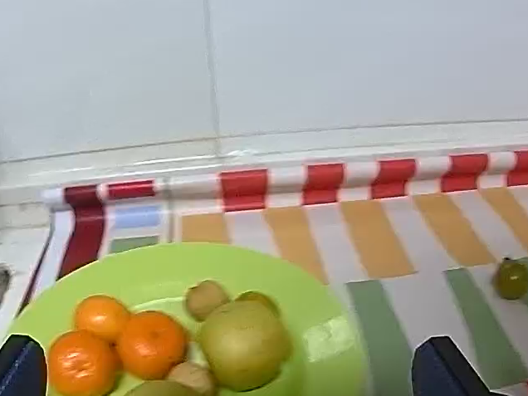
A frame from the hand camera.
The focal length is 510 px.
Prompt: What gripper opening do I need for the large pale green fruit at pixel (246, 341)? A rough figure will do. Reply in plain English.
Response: A gripper closing on the large pale green fruit at pixel (246, 341) needs an opening of about 45 mm.

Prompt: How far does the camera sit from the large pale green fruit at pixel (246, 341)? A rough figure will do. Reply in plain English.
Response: From the viewpoint of this photo, the large pale green fruit at pixel (246, 341) is 259 mm away.

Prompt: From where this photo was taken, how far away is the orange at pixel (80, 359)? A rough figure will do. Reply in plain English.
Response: The estimated depth of the orange at pixel (80, 359) from the camera is 261 mm.

